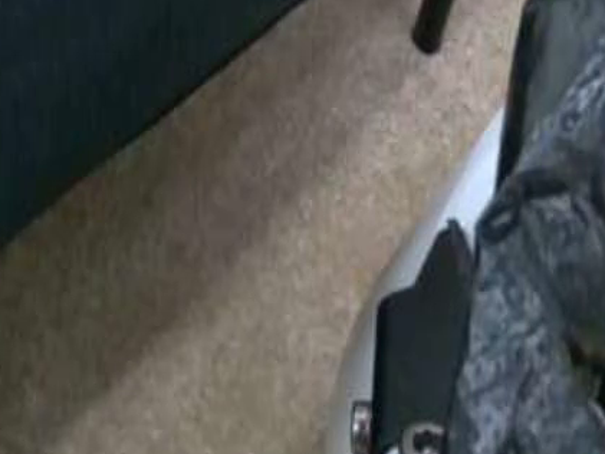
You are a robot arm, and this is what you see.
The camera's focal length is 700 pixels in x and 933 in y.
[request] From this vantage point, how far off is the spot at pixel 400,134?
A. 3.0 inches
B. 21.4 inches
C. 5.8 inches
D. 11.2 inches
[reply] B.
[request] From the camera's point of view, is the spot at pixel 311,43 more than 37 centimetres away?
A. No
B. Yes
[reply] B.
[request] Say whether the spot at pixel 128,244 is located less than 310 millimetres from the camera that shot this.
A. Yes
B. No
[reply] B.
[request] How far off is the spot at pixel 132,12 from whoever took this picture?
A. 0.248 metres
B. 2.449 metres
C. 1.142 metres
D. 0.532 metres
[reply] A.
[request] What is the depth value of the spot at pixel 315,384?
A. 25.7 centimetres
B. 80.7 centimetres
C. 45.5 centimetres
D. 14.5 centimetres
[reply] C.
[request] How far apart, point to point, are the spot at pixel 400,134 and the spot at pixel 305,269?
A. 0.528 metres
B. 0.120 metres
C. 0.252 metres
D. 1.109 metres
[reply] B.
